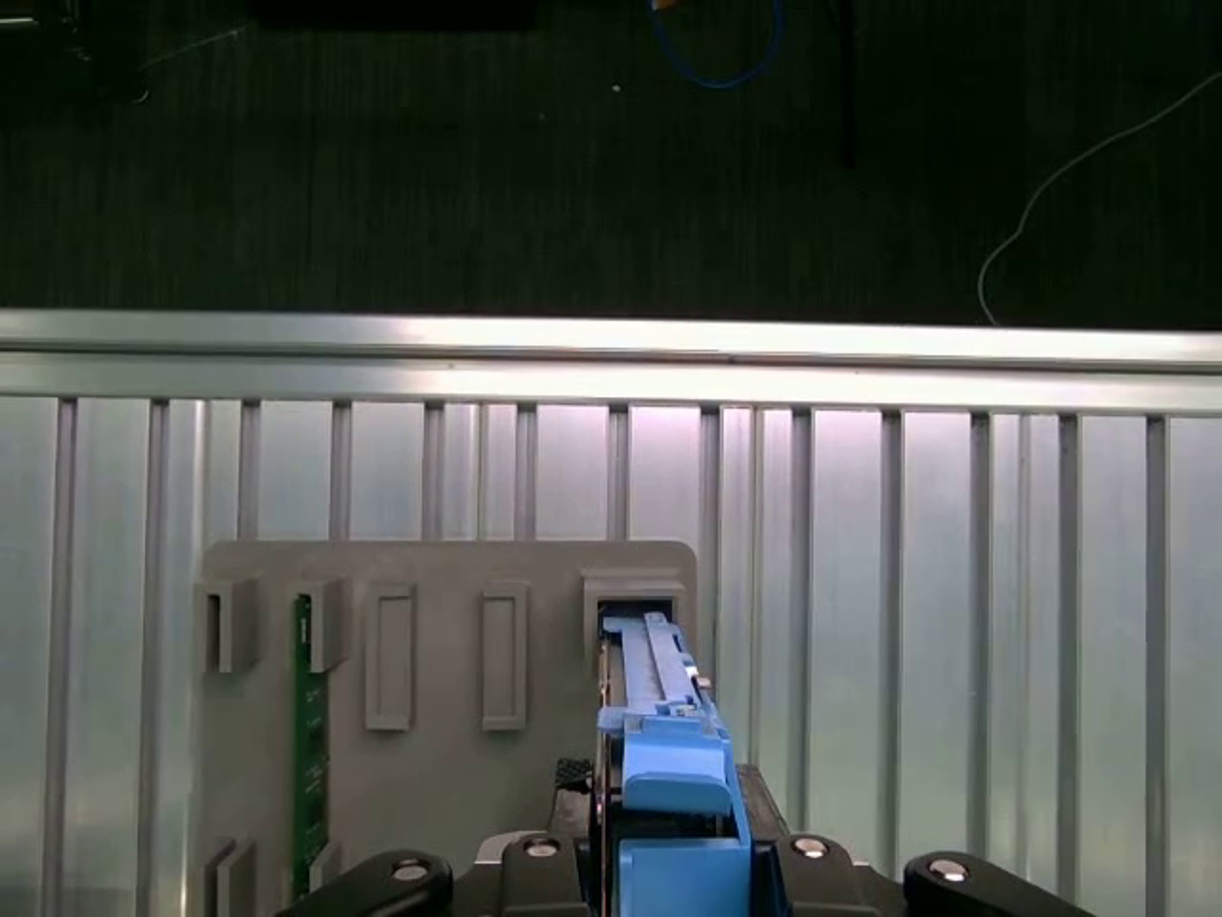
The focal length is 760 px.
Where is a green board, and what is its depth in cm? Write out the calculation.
Position in the image: (308, 682)
Endpoints: (310, 598), (310, 866)
Span in pixels = 866 - 598 = 268 px
Real span ≈ 10.6 cm
Depth = focal length · real span / span in pixels = 760 · 10.6 / 268 = 30.1 cm
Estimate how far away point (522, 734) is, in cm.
31.2
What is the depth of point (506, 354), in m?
0.323
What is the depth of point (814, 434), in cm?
32.8
